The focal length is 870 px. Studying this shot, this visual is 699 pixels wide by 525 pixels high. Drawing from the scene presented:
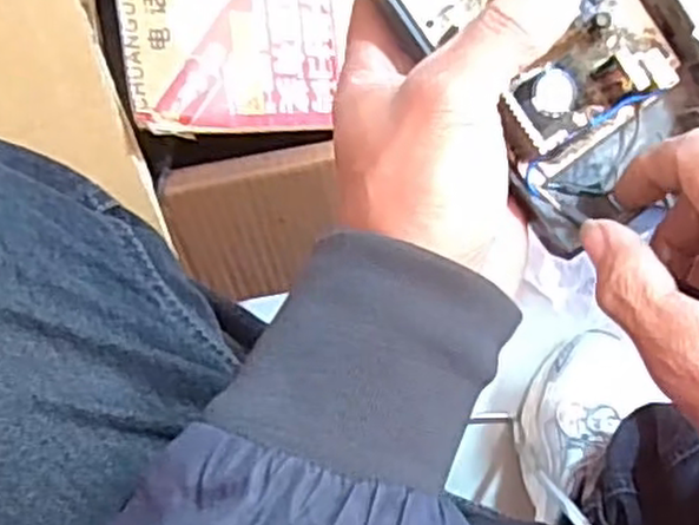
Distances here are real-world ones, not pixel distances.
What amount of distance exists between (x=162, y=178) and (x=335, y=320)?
0.247m

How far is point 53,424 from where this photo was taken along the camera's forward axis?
288mm

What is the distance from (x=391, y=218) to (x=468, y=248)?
2.7cm

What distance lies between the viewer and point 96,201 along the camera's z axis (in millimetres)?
353

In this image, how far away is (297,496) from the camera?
0.831ft

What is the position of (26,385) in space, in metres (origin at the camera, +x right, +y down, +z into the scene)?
(-0.097, 0.037, 0.285)

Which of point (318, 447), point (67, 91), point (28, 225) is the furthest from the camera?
point (67, 91)

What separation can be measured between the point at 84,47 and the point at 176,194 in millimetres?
89

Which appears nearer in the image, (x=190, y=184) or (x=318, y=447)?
(x=318, y=447)

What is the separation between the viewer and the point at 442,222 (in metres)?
0.276

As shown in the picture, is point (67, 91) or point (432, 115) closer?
point (432, 115)

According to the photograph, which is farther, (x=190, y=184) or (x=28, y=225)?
(x=190, y=184)

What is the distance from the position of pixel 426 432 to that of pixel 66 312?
0.121 metres

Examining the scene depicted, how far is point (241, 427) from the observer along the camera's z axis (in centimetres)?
26.8

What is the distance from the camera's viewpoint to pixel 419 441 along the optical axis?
10.85 inches

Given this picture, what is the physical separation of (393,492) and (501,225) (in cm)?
9.6

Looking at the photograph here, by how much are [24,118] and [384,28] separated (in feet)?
0.720

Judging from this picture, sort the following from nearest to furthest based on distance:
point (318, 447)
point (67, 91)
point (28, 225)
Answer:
point (318, 447) → point (28, 225) → point (67, 91)

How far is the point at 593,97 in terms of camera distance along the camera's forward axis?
330 millimetres

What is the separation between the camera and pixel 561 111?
304 mm

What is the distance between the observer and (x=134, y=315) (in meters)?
0.314

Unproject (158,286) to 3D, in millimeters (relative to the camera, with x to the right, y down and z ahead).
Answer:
(-68, 8, 334)

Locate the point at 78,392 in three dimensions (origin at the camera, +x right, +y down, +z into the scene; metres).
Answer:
(-0.084, 0.041, 0.293)
